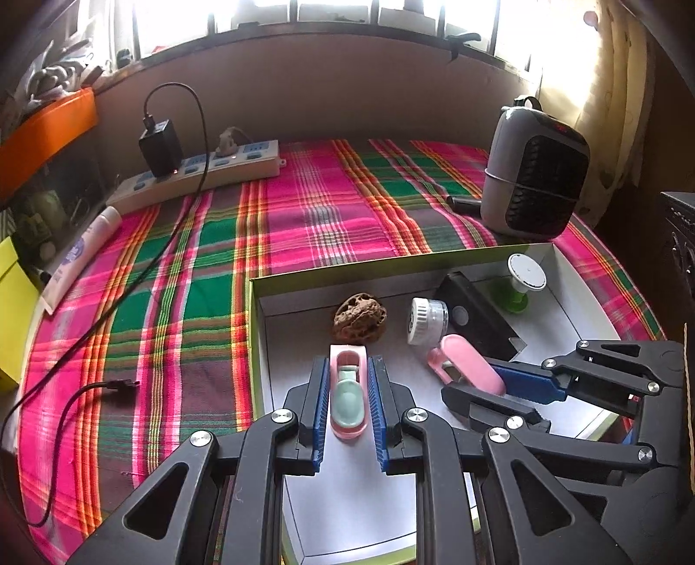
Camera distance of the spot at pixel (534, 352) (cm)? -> roughly 15.3 cm
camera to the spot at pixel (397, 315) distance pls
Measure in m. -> roughly 0.169 m
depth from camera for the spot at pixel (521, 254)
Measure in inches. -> roughly 6.6 in
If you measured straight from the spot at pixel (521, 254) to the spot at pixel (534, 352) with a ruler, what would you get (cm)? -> roughly 7.3 cm
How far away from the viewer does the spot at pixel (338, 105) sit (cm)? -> roughly 37.9 cm
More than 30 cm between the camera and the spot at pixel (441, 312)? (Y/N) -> N
